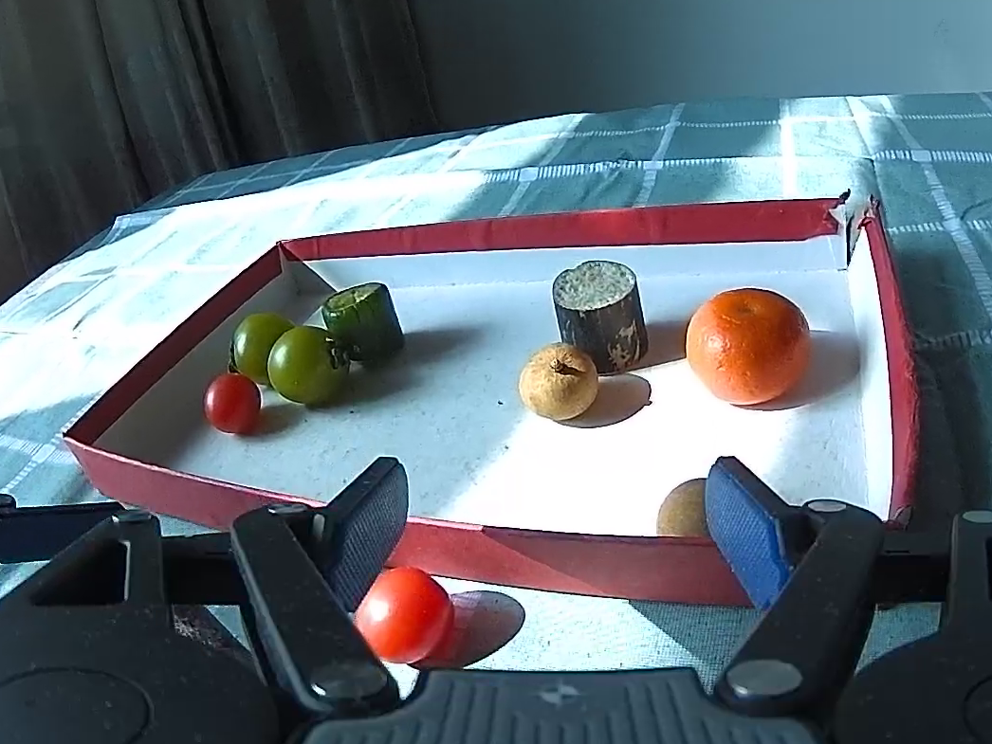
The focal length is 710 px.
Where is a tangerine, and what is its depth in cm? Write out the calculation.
Pixel: (748, 346)
Endpoints: (686, 356), (810, 338)
Apparent size = √((810 - 686)² + (356 - 338)²) = 125 px
Actual size ≈ 4.4 cm
Depth = focal length · actual size / apparent size = 710 · 4.4 / 125 = 25.0 cm
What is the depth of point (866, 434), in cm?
22.0
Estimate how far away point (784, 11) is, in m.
0.977
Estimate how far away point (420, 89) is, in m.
1.377
